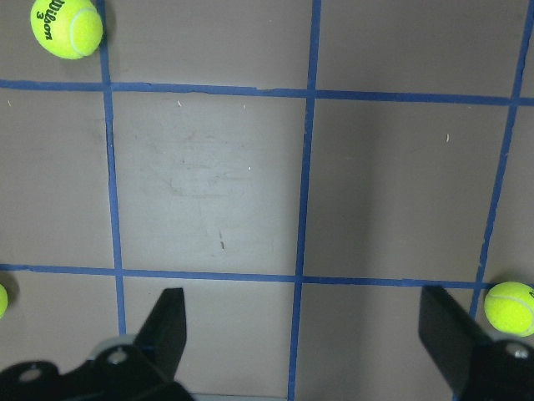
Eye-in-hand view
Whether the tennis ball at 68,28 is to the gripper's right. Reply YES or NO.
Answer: NO
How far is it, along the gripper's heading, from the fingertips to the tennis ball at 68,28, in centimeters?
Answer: 25.1cm
